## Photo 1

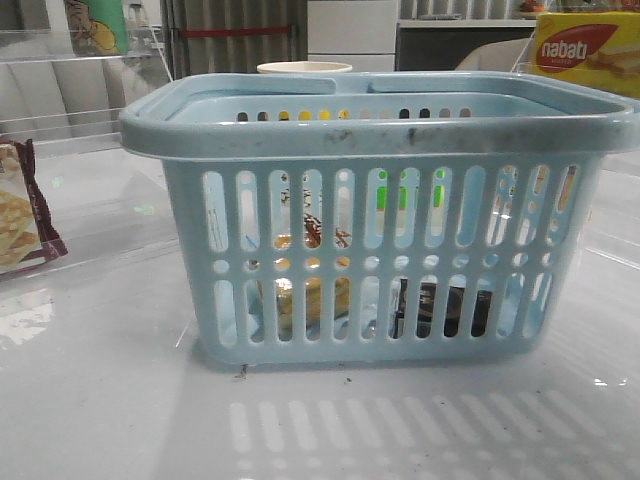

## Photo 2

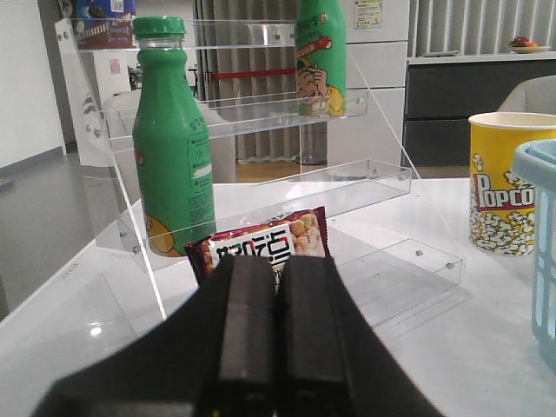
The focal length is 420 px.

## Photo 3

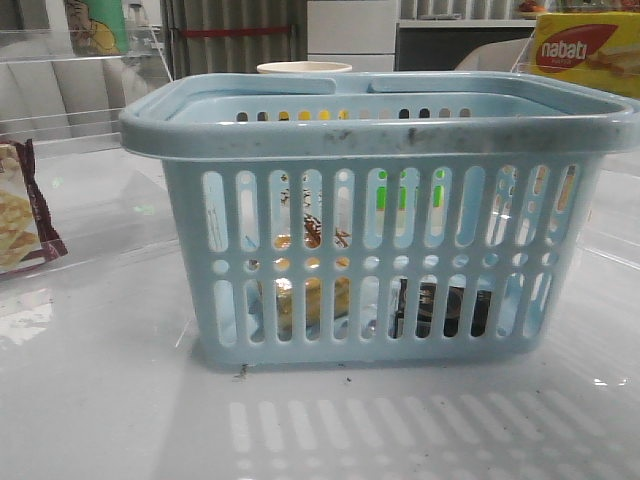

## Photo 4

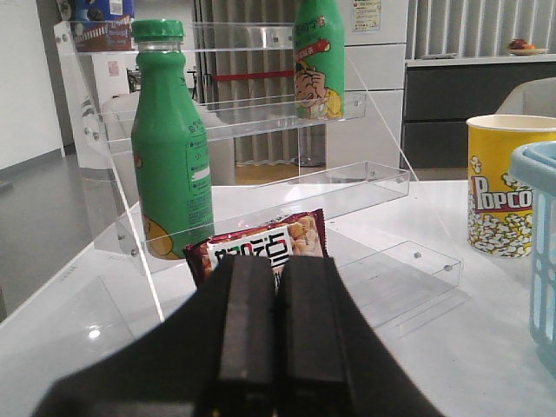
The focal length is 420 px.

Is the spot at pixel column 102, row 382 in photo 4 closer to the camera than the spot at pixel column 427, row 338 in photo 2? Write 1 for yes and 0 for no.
1
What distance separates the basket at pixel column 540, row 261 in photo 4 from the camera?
Roughly 36.7 cm.
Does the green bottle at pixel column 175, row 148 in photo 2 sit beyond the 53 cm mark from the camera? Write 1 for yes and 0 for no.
0
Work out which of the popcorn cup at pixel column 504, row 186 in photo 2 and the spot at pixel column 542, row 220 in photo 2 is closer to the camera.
The spot at pixel column 542, row 220 in photo 2.
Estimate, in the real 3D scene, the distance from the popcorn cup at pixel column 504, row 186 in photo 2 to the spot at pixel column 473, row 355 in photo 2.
Roughly 24.1 cm.
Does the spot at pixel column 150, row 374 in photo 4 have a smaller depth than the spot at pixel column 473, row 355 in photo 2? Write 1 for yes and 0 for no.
1
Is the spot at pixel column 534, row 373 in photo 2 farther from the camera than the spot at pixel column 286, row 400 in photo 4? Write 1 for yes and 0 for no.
1
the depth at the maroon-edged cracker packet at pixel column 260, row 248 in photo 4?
Roughly 37.4 cm.
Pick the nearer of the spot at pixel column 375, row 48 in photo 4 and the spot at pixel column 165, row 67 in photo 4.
The spot at pixel column 165, row 67 in photo 4.
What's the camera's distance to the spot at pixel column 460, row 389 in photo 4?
Roughly 35.7 cm.
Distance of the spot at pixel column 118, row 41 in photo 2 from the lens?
Roughly 45.5 cm.
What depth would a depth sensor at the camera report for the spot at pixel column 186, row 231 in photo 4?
Roughly 37.6 cm.
